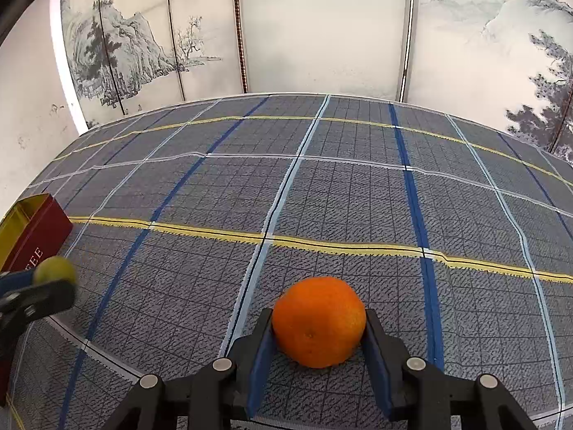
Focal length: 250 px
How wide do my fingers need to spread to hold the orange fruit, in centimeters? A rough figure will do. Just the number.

4

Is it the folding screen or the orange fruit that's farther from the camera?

folding screen

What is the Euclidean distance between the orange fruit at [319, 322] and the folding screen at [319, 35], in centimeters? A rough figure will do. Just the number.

76

